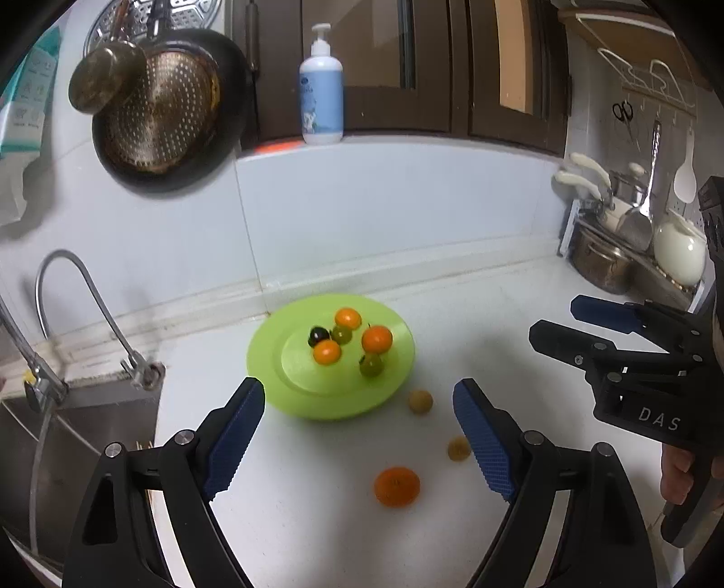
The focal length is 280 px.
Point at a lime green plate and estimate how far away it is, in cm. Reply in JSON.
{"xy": [271, 385], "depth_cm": 31.1}
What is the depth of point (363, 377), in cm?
32.9
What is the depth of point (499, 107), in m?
0.397
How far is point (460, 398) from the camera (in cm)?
10.3
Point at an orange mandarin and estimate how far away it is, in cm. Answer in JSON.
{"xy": [397, 486], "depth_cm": 20.1}
